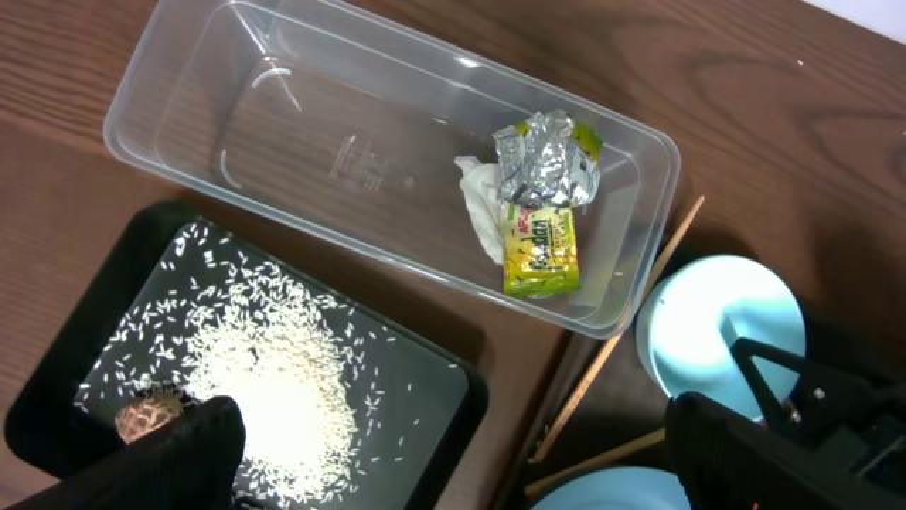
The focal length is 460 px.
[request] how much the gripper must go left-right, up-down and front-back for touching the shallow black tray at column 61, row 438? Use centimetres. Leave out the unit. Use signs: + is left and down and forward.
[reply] [27.2, 17.9, 15.6]
